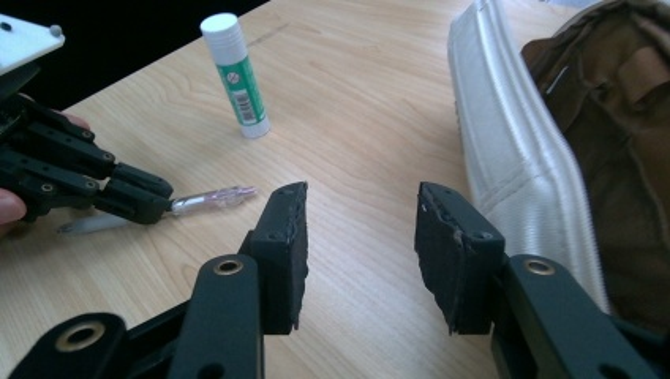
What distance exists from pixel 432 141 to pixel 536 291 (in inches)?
8.79

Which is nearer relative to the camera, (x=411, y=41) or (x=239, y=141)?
(x=239, y=141)

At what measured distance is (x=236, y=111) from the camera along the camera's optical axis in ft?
0.912

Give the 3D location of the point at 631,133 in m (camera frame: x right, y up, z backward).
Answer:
(0.151, 0.028, -0.173)

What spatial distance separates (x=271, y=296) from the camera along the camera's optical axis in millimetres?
74

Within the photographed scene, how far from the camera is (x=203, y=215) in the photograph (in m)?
0.250

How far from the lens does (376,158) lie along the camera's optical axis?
0.880 feet

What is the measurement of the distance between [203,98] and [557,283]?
34.7 centimetres

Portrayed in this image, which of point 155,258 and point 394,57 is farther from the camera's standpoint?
point 394,57

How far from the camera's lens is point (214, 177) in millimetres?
273

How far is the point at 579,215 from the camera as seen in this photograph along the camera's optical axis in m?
0.098

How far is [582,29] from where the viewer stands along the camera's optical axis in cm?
21.7

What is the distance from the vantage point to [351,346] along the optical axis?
0.184 m

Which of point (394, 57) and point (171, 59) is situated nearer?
point (394, 57)

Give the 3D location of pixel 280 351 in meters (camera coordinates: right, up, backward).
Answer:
(-0.029, -0.088, -0.186)

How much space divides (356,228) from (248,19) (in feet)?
1.149

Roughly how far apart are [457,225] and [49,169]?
0.232m

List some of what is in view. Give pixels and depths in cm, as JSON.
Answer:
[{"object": "pen", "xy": [214, 196], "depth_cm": 25.1}]
